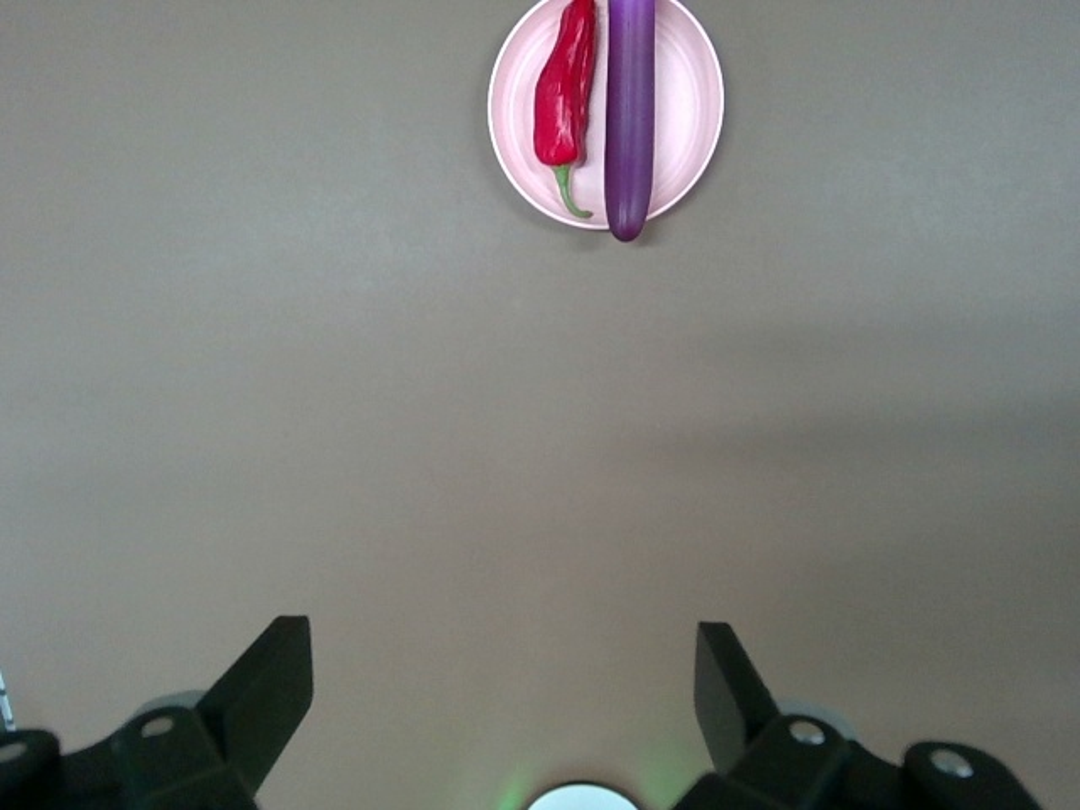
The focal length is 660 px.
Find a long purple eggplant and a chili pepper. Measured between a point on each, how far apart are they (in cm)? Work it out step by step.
Long purple eggplant: at (631, 29), depth ≈ 50.3 cm
Chili pepper: at (564, 85), depth ≈ 53.4 cm
Gap in the image plane ≈ 5.9 cm
Depth gap = 53.4 − 50.3 = 3.1 cm
Straight-line distance = √(gap in the image plane² + depth gap²) = √(5.9² + 3.1²) = 6.7 cm
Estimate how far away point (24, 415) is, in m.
0.668
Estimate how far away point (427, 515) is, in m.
0.665
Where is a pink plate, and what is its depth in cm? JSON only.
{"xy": [687, 66], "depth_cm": 55.2}
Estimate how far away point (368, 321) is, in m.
0.626
